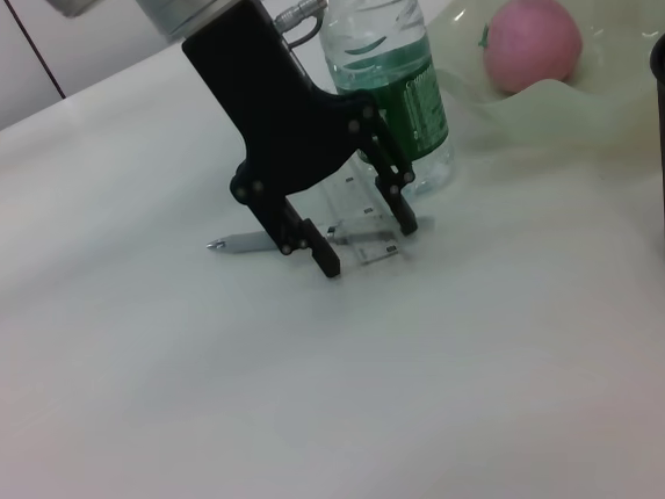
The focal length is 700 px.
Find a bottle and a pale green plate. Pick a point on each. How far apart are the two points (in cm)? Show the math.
Bottle: pixel (382, 64), depth ≈ 39.2 cm
Pale green plate: pixel (585, 11), depth ≈ 52.7 cm
Gap in the image plane ≈ 17.7 cm
Depth gap = 52.7 - 39.2 = 13.5 cm
Total distance = sqrt(gap in the image plane^2 + depth gap^2) = sqrt(17.7^2 + 13.5^2) = 22.3 cm
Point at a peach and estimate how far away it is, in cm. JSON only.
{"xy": [532, 42], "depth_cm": 46.4}
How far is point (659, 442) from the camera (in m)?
0.271
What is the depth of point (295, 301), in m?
0.403
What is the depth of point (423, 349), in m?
0.344
